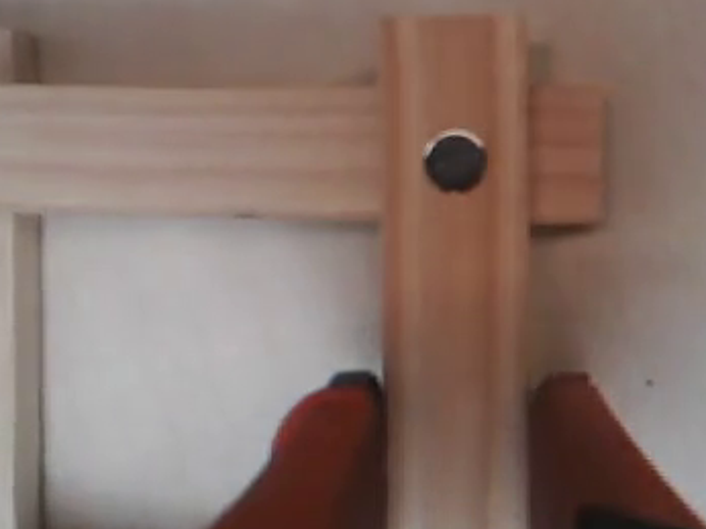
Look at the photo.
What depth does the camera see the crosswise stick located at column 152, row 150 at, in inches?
Approximately 4.9 in.
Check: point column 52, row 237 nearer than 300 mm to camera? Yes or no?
Yes.
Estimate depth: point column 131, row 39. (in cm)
Approximately 14.6 cm.
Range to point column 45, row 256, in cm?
Approximately 15.1 cm.
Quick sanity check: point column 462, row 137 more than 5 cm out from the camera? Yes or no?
Yes.
